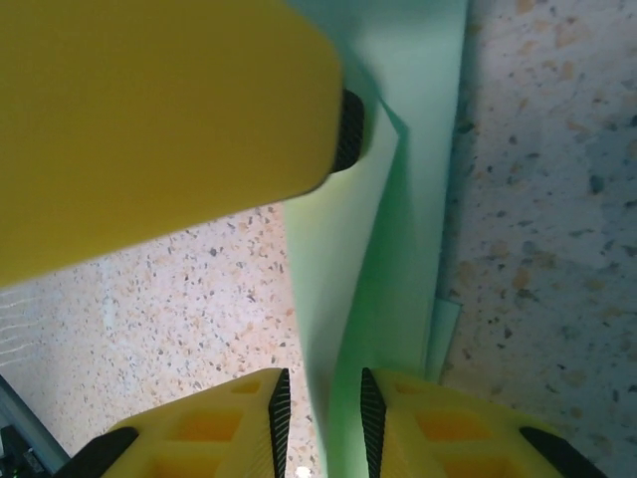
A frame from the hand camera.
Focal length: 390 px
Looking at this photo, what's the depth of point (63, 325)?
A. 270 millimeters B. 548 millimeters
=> A.
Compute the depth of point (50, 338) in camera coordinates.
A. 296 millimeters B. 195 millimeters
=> A.
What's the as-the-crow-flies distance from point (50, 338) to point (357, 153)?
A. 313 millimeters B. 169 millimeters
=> A.
